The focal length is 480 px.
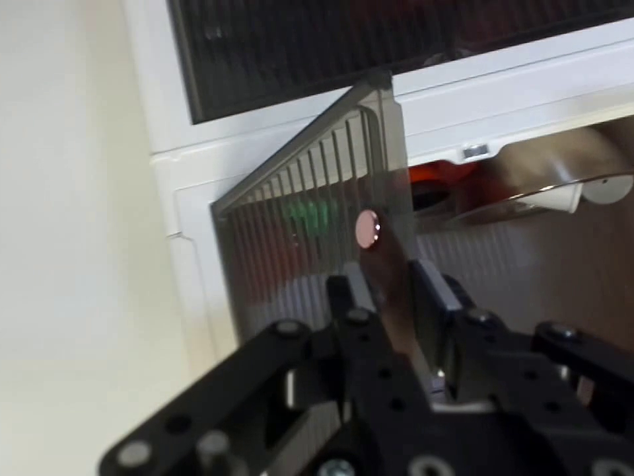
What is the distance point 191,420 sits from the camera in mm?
89

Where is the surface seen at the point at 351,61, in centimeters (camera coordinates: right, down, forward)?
(2.5, -12.9, 35.6)

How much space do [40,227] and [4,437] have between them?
20.9 centimetres

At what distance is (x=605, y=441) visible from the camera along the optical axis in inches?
3.14

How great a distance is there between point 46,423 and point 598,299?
0.62 metres

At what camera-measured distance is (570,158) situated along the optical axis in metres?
0.45

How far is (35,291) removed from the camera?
469 millimetres

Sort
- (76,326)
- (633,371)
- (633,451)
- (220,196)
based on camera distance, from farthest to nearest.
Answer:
(76,326) > (220,196) > (633,371) > (633,451)

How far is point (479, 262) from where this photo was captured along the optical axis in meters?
0.62

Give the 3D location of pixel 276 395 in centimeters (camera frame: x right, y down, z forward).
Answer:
(-0.9, 3.5, 10.7)

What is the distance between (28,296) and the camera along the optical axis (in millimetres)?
469

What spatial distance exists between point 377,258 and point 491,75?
0.21 m

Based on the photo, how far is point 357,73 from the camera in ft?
1.16

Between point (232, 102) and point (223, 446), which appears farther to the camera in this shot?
point (232, 102)

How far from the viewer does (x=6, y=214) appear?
0.48m

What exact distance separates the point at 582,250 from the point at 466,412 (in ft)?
1.90

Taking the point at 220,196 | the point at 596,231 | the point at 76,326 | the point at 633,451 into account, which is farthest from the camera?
the point at 596,231

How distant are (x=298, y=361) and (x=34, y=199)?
470 mm

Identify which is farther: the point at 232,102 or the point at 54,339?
the point at 54,339

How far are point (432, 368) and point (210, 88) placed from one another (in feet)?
0.95

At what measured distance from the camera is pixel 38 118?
1.603 feet

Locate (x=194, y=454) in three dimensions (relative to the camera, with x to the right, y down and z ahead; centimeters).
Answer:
(-2.1, 3.7, 8.2)

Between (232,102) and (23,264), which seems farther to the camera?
(23,264)
